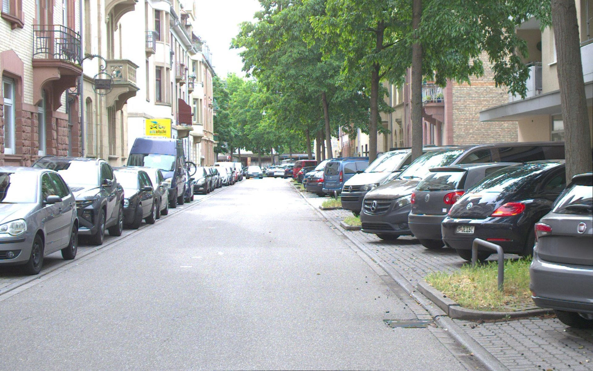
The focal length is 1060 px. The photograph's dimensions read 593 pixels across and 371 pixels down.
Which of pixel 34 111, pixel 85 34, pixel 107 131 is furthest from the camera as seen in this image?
pixel 107 131

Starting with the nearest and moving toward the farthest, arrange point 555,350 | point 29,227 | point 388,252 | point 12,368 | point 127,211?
1. point 12,368
2. point 555,350
3. point 29,227
4. point 388,252
5. point 127,211

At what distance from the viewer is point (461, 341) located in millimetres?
9490

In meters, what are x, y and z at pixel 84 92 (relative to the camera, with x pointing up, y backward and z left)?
(2.99, -35.83, 7.10)

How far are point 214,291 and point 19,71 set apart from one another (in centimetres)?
1614

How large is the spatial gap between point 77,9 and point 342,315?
85.7ft

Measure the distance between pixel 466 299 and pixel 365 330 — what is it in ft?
4.99

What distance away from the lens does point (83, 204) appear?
63.7 feet

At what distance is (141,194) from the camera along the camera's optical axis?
83.3 feet

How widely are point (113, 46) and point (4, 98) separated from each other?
15992mm

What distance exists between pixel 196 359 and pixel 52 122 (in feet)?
81.5

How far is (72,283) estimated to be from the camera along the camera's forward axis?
43.8 feet

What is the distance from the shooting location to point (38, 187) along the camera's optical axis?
50.5 feet

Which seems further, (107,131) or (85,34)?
(107,131)

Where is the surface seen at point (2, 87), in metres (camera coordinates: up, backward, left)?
(2.23, -25.31, 6.97)

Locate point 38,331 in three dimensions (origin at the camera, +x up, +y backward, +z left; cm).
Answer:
(-135, -957, 232)

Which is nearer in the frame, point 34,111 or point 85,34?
point 34,111

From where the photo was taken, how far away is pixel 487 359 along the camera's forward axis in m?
8.42

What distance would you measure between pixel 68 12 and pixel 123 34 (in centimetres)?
1070

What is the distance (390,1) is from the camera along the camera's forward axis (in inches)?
1252

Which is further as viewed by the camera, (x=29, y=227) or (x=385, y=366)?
(x=29, y=227)

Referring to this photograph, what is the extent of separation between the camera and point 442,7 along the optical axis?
83.6 ft

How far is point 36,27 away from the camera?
2897 cm
